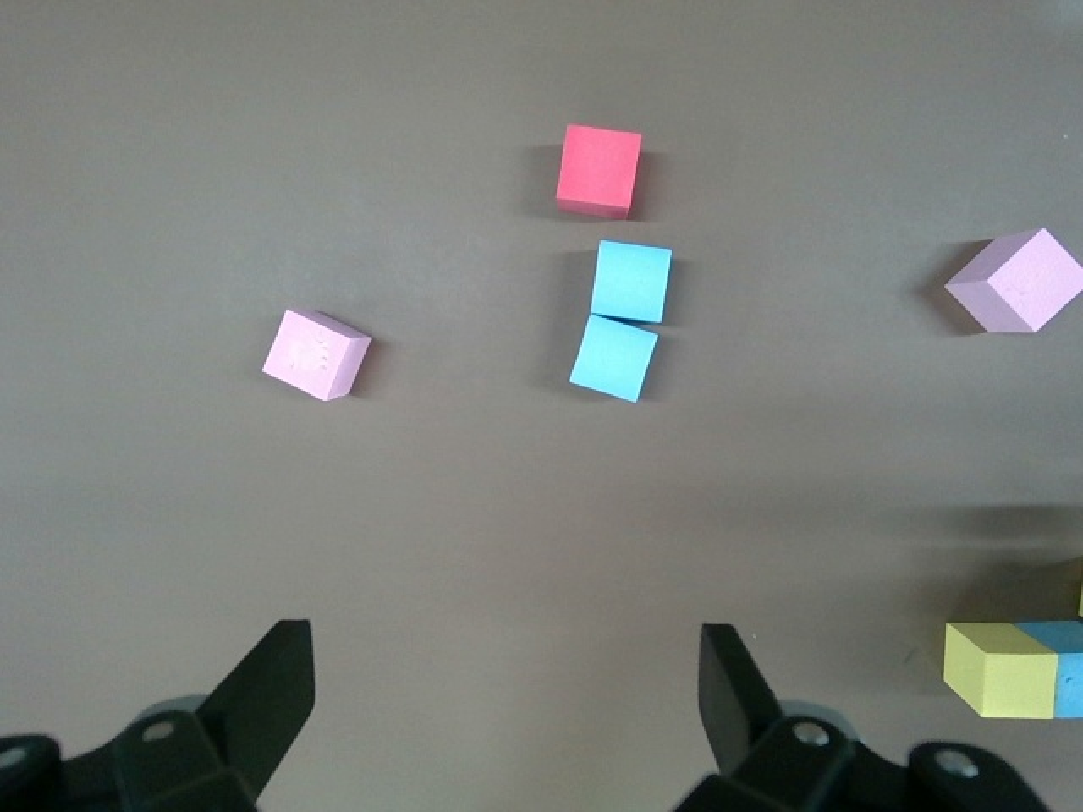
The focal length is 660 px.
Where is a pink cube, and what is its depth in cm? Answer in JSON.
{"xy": [599, 159], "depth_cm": 53.4}
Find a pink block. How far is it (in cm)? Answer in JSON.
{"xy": [317, 354], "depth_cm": 56.8}
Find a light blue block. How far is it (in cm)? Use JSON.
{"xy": [615, 351], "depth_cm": 55.3}
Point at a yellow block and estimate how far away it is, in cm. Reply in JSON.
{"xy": [999, 667], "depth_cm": 56.9}
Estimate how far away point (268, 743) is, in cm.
13.0
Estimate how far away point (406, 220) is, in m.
0.608
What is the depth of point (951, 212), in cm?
58.0
